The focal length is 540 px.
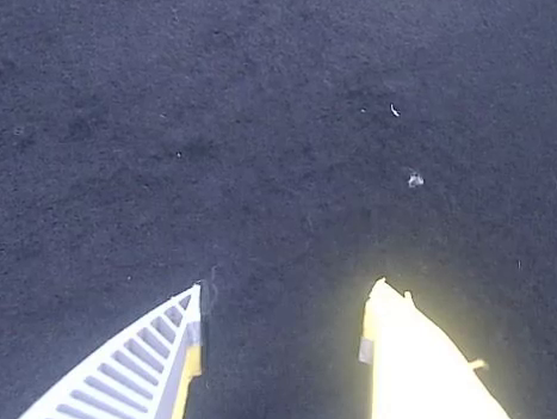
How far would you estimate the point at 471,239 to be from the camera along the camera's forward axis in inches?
10.65

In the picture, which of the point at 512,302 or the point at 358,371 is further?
the point at 512,302

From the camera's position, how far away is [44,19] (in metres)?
0.227

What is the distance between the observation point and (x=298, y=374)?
0.216m

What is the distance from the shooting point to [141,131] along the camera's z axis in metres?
0.226

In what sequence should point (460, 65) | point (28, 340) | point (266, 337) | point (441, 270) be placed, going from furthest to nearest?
point (460, 65)
point (441, 270)
point (266, 337)
point (28, 340)

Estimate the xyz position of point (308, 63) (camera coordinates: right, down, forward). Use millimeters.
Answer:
(15, -72, 271)

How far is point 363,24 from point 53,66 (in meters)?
0.161

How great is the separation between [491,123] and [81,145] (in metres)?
0.215

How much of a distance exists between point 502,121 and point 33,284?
0.253m

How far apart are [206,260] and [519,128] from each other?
19.8cm

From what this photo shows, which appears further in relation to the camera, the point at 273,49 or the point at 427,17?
the point at 427,17

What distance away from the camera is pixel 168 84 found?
238 millimetres

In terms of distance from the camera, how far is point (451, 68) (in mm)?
307

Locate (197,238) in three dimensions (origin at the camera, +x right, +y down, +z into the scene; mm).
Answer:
(-33, 12, 220)

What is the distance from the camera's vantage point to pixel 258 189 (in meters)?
0.237

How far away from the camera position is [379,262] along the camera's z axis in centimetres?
24.7

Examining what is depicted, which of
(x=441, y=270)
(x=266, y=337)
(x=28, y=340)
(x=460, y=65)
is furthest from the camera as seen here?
(x=460, y=65)

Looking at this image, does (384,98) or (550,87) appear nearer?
(384,98)

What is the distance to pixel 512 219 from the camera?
28.5cm

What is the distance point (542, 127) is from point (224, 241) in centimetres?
20.5

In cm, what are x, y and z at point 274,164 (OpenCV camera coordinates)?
(-0.2, -2.0, 24.5)

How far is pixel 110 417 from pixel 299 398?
13.7 centimetres
